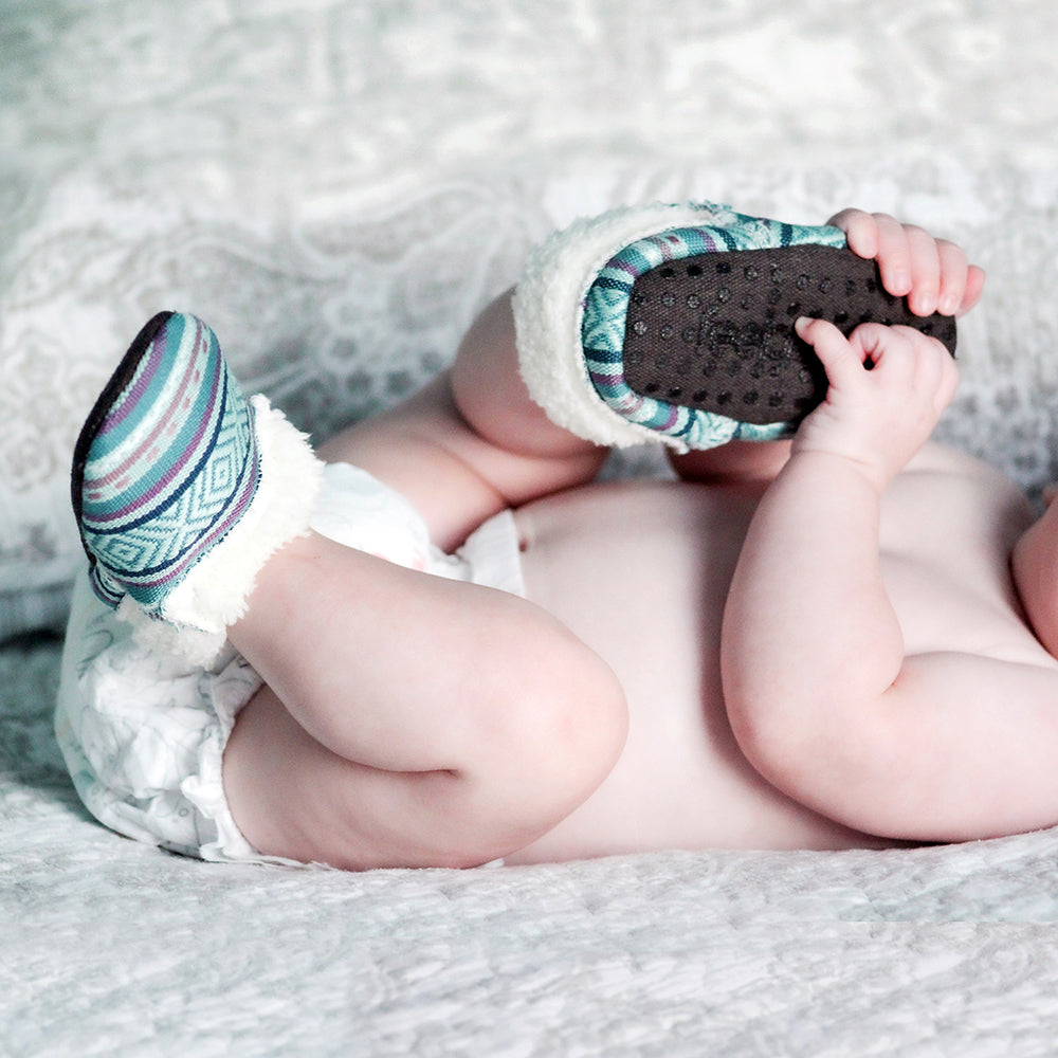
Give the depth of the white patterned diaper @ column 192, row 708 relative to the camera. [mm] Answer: approximately 546 millimeters
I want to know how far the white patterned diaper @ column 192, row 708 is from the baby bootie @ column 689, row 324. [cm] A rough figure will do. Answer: approximately 18 centimeters
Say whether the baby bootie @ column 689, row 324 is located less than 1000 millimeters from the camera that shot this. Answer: yes
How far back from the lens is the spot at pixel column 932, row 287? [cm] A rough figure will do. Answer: approximately 57 centimeters
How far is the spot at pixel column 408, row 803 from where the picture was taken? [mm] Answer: approximately 503 millimeters
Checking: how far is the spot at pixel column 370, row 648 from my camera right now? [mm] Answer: approximately 477 millimeters
